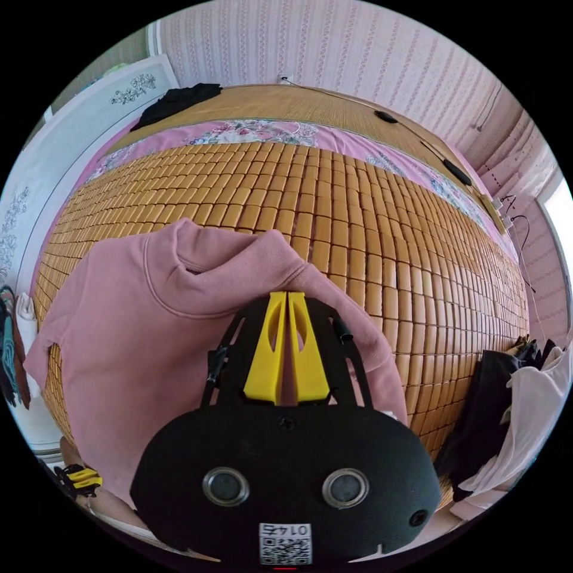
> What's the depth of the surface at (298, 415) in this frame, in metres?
about 0.046 m
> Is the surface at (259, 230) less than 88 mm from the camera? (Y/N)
N
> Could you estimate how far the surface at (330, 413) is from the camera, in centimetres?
about 4.6 cm
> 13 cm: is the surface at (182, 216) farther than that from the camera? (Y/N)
Y
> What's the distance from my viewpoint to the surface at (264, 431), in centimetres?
about 4.2 cm
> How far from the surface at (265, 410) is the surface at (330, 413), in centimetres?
about 2.2 cm
